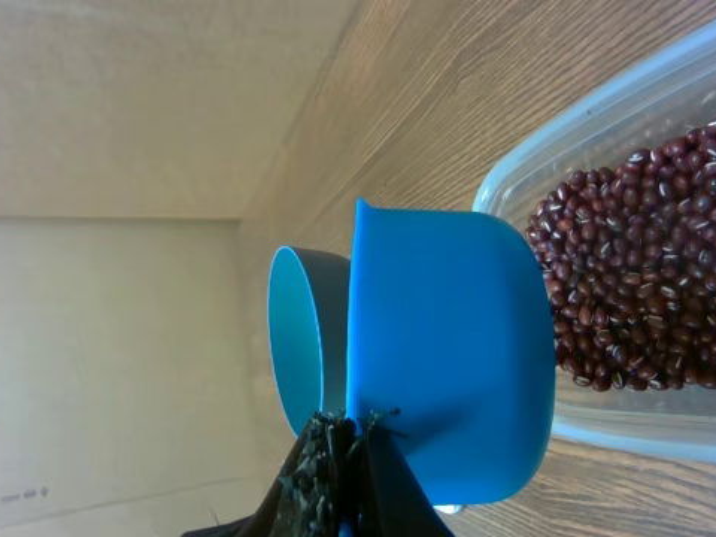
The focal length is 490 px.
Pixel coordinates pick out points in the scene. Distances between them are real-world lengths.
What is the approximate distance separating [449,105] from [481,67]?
0.131ft

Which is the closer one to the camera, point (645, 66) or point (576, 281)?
point (645, 66)

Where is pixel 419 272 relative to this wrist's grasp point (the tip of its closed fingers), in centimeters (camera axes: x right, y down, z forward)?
(1.4, -3.4, 1.7)

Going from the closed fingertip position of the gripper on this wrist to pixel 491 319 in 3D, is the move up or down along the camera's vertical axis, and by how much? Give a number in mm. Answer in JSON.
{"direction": "up", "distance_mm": 23}

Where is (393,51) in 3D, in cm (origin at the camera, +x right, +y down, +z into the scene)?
(3.2, -19.5, 43.2)

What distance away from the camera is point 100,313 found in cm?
110.1

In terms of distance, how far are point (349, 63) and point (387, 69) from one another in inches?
3.78

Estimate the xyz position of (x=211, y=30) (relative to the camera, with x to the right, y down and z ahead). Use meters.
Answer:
(-0.154, -0.249, 0.503)

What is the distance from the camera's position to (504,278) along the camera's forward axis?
0.113 m

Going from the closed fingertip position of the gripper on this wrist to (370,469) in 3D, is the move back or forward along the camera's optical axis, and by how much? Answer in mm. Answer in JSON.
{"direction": "back", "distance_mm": 24}

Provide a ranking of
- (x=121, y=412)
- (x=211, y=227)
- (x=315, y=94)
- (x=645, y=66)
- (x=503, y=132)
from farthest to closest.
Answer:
1. (x=211, y=227)
2. (x=121, y=412)
3. (x=315, y=94)
4. (x=503, y=132)
5. (x=645, y=66)

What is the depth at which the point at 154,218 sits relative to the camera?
1.158m

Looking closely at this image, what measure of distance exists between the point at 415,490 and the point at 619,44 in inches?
9.48

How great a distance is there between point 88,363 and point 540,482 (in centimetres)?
106.9

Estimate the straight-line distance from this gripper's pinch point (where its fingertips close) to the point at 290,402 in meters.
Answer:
0.378

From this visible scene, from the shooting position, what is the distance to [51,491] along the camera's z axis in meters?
1.030

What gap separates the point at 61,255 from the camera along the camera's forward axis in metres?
1.082

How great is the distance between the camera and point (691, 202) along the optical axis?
0.167 meters

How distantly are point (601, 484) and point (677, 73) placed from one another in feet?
0.674

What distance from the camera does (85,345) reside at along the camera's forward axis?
3.555 feet

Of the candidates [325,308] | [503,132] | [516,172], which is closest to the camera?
[516,172]

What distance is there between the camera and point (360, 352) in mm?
102

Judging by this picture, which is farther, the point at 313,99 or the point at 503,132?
the point at 313,99

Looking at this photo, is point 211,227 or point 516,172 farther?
point 211,227

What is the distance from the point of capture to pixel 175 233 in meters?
1.178

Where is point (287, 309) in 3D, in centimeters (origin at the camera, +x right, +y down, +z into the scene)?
(-7.1, 4.1, 48.6)

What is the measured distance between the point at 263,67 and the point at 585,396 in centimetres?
51.2
